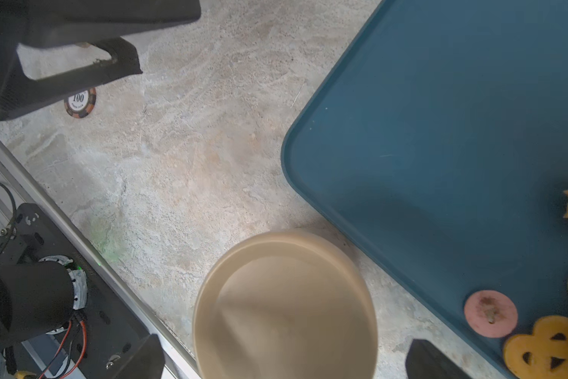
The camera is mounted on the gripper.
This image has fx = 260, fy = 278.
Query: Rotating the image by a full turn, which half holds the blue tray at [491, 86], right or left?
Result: right
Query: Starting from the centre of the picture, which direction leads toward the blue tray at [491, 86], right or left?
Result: right
